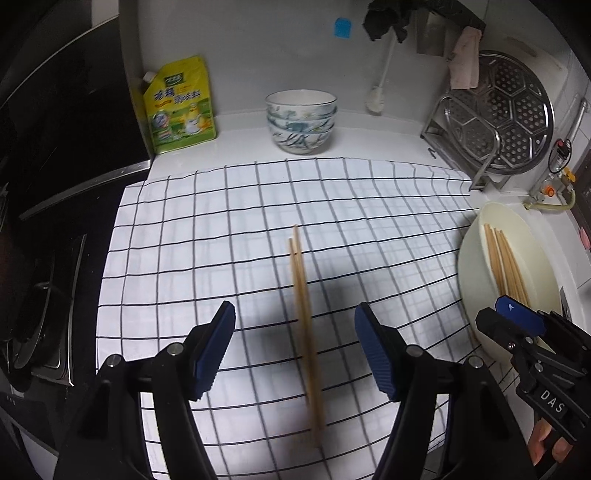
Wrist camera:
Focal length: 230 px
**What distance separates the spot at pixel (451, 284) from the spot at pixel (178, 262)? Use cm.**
Estimated: 36.8 cm.

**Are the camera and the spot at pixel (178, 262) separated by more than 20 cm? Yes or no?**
Yes.

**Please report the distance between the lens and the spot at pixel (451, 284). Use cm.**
It's roughly 26.8 cm from the lens.

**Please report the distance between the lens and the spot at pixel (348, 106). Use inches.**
Roughly 16.8 in from the viewpoint.

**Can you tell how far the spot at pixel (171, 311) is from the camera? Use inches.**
That's 8.3 in.

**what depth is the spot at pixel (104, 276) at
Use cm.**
About 21.1 cm from the camera.

